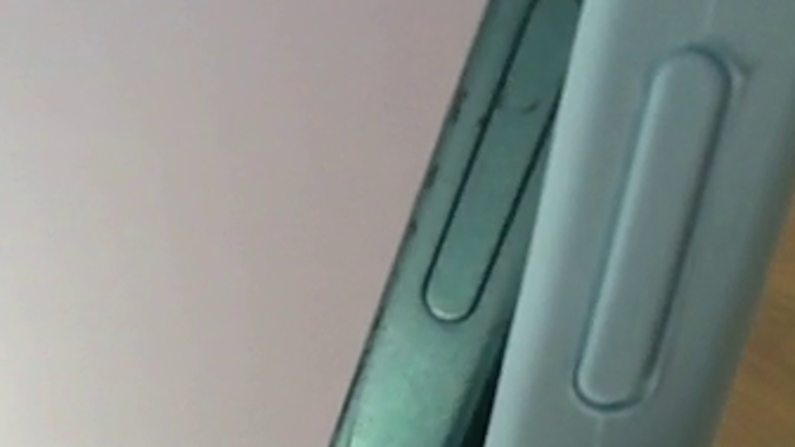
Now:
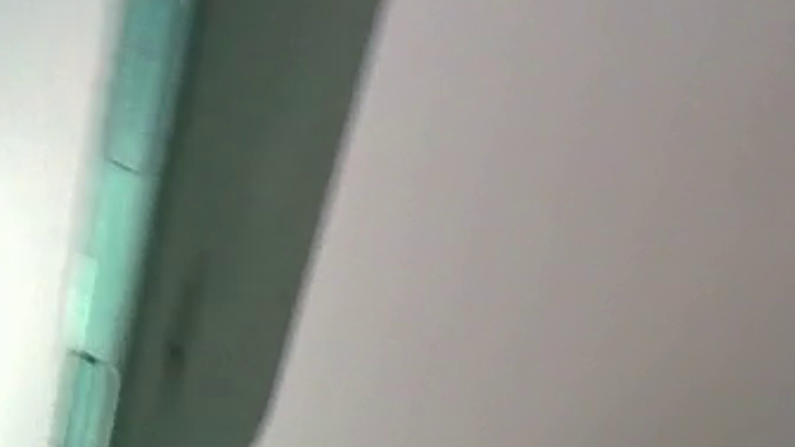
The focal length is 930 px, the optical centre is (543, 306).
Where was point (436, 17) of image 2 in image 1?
[164, 81]
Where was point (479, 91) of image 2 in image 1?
[230, 138]
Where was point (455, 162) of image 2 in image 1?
[232, 213]
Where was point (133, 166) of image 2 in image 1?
moved
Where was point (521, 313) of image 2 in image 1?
[348, 336]
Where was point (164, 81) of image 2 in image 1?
moved
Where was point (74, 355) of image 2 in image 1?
moved
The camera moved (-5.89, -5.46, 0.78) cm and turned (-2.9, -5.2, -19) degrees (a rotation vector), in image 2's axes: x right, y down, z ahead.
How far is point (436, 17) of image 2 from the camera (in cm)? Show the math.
In image 1: (164, 81)
Lens distortion: small
Without the rotation = (164, 81) rotated by (2.9, 5.2, 19) degrees = (352, -58)
Disparity in x = 352 - 436 = -84 px
Pixels from centre = 352 - 543 = -191 px
Depth = (focal length · move right - pixels from centre · move ahead) / disparity = (930 · (-5.89) - (-191) · 0.78) / (-84) = (-5477.7 - (-148.98)) / (-84) = -5328.72 / (-84) = 63.4 cm
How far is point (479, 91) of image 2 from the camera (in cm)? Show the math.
In image 1: (230, 138)
Lens distortion: small
Without the rotation = (230, 138) rotated by (2.9, 5.2, 19) degrees = (394, 16)
Disparity in x = 394 - 479 = -85 px
Pixels from centre = 394 - 543 = -149 px
Depth = (focal length · move right - pixels from centre · move ahead) / disparity = (930 · (-5.89) - (-149) · 0.78) / (-85) = (-5477.7 - (-116.22)) / (-85) = -5361.48 / (-85) = 63.1 cm
